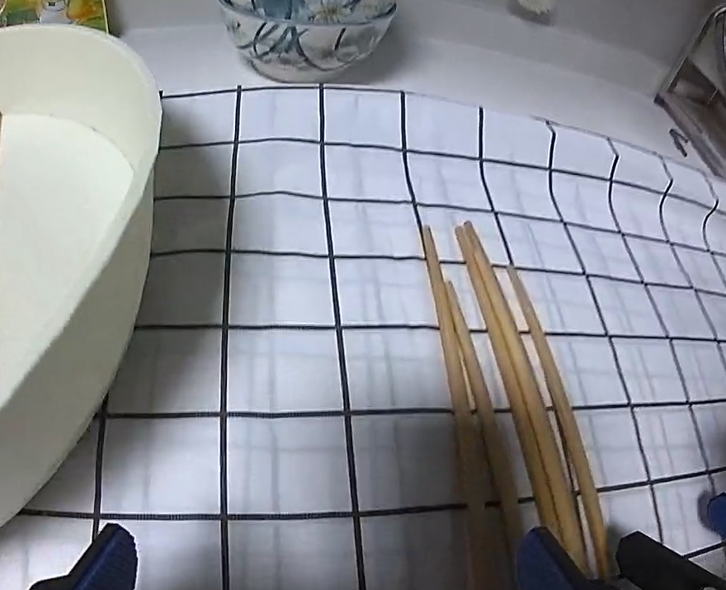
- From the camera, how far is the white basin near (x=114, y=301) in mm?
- Approximately 135 mm.
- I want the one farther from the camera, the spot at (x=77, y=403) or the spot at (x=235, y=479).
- The spot at (x=235, y=479).
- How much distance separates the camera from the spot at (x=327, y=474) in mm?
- Approximately 173 mm.
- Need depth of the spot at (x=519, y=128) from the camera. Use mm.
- Approximately 288 mm.
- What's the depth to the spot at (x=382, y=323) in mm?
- Approximately 216 mm.
